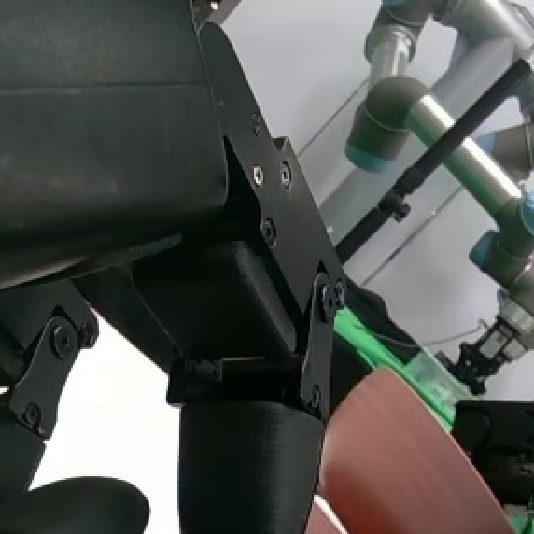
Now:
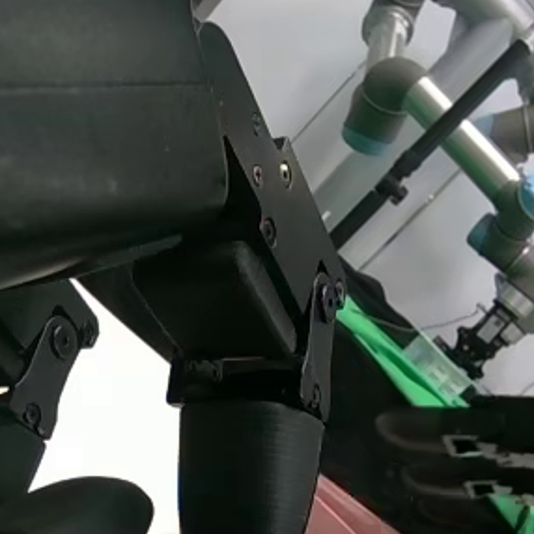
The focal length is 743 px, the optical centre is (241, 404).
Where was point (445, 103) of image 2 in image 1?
[447, 121]
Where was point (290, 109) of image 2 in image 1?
[294, 126]
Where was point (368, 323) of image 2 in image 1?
[371, 339]
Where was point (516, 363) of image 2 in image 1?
[518, 379]
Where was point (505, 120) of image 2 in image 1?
[506, 138]
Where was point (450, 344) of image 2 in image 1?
[453, 360]
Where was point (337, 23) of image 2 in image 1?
[339, 42]
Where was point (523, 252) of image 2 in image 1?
[525, 269]
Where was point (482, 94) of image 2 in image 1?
[484, 112]
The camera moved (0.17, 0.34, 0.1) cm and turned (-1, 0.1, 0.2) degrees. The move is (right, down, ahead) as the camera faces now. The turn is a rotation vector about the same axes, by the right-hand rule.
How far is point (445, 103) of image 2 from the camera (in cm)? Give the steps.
In image 1: (447, 121)
Lens distortion: small
With the camera's turn undone = (447, 121) rotated by (1, -0.1, -0.2) degrees = (446, 105)
Parallax in y = 105 - 103 = 2 px, too small to triangulate
Depth: about 137.9 cm
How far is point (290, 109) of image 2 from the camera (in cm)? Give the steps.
In image 1: (294, 126)
Lens distortion: small
With the camera's turn undone = (294, 126) rotated by (1, -0.1, -0.2) degrees = (292, 111)
Parallax in x = 292 - 290 = 2 px, too small to triangulate
Depth: about 206.6 cm
